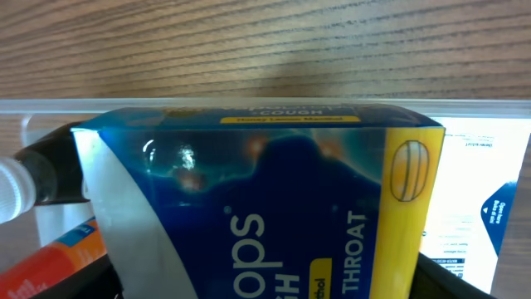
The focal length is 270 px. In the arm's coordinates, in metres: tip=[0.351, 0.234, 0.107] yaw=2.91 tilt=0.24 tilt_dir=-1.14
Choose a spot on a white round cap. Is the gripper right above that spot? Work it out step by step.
White round cap: at (17, 183)
Where the gripper would land: (286, 160)
Gap right in the picture ≈ -0.118 m
Gap up in the picture ≈ 0.010 m (measured in the arm's xy plane; from this camera angle, the point appears below the landing spot)
Picture right, in the arm's axes = (cos(yaw), sin(yaw)) = (cos(2.91), sin(2.91)) = (-0.973, 0.230)
Picture up, in the arm's axes = (-sin(yaw), cos(yaw)) = (-0.230, -0.973)
Move = gap right × picture right + gap up × picture up = -0.118 × (-0.973, 0.230) + 0.010 × (-0.230, -0.973) = (0.113, -0.037) m
New position = tip + move = (0.351, 0.234) + (0.113, -0.037) = (0.464, 0.197) m
Distance to move = √(0.113² + (-0.037)²) = 0.119 m
Lined up (within 0.02 m)? 0.119 ≥ 0.02, so no
